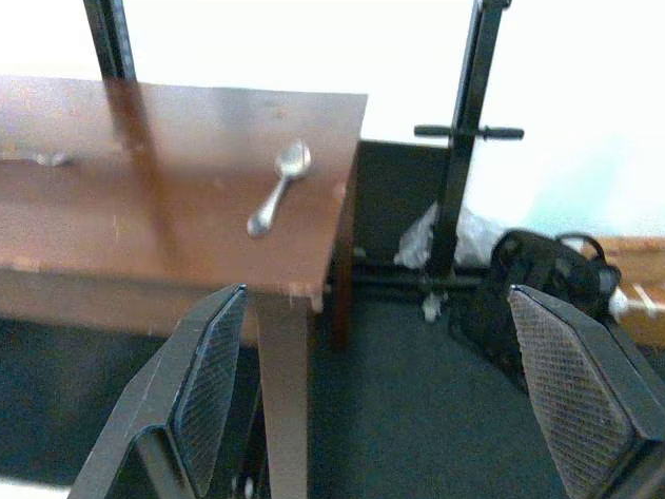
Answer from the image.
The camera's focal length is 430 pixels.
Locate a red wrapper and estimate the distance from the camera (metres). There isn't a red wrapper in this view.
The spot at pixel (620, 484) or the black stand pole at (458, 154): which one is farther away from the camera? the black stand pole at (458, 154)
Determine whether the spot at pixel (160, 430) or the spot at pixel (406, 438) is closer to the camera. the spot at pixel (160, 430)
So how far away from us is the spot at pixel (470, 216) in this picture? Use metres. 1.177 m
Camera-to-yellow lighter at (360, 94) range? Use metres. No yellow lighter in view, so I can't say.
